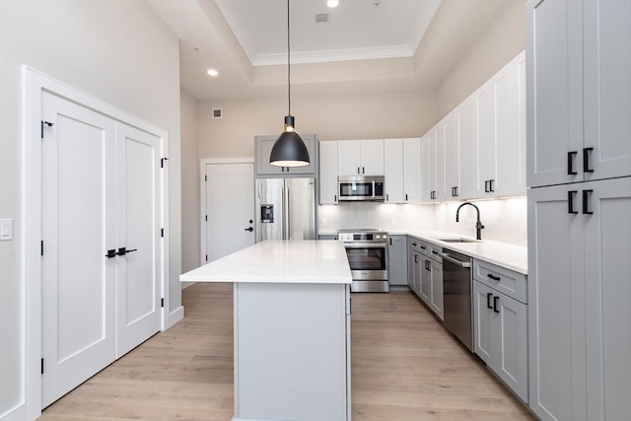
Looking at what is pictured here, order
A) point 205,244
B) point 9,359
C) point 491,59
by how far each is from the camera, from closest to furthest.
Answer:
point 9,359, point 491,59, point 205,244

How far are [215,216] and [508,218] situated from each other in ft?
14.7

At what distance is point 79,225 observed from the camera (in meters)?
2.13

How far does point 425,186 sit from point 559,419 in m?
3.33

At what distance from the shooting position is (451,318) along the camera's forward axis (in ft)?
8.98

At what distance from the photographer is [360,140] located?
4605 millimetres

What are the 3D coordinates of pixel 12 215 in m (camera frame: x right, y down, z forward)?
(-1.81, 0.03, 1.68)

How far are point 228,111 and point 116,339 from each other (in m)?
4.02

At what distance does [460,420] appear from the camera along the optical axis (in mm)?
1707

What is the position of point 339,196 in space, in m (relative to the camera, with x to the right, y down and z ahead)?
(0.39, -0.22, 4.54)

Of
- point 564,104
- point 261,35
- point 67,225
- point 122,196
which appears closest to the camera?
point 564,104

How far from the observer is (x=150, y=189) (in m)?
2.90

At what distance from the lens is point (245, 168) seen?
5176mm

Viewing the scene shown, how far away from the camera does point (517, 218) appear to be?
8.54 ft

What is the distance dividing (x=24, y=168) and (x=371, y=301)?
3.71 m

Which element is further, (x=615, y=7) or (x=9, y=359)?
(x=9, y=359)

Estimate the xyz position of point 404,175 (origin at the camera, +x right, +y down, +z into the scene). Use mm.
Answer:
(1449, -576, 4566)

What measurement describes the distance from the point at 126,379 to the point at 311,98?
4.58 metres

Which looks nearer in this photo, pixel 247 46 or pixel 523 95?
pixel 523 95

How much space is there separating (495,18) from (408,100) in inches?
77.5

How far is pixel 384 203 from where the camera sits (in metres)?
4.91

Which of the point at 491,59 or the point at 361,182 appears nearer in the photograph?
the point at 491,59

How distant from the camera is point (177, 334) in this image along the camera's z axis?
294 cm
